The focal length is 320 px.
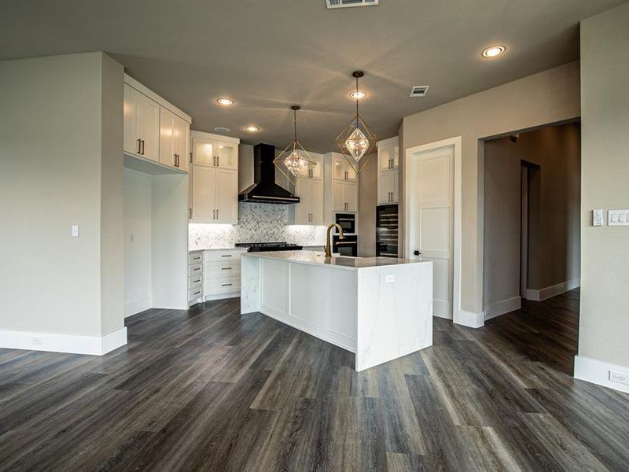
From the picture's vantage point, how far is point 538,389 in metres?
2.32

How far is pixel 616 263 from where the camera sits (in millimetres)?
2320

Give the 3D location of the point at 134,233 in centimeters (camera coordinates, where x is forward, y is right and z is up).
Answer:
(466, -261, 4)

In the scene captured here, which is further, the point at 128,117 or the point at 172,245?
the point at 172,245

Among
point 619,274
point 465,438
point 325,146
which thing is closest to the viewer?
point 465,438

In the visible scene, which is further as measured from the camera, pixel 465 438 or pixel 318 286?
pixel 318 286

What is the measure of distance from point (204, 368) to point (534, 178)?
5.67 m

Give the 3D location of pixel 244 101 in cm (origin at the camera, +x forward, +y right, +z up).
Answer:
(415, -90, 175)

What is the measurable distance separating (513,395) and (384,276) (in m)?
1.25

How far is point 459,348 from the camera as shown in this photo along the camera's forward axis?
315cm

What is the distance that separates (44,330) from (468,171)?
495 cm

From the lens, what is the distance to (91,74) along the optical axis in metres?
3.08

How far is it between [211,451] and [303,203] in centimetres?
523

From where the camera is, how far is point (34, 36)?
111 inches

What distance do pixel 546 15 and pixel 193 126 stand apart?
466 cm

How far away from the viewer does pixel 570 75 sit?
3032mm

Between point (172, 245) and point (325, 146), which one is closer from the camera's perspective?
point (172, 245)

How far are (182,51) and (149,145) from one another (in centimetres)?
135

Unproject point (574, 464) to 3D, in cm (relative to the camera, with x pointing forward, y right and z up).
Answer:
(156, 131, -115)

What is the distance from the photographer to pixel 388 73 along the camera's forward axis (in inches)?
131

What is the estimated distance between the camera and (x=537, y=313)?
446cm

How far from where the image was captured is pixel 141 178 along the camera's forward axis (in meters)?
4.70

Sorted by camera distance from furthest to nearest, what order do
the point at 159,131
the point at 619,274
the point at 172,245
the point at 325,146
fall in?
the point at 325,146 > the point at 172,245 > the point at 159,131 > the point at 619,274
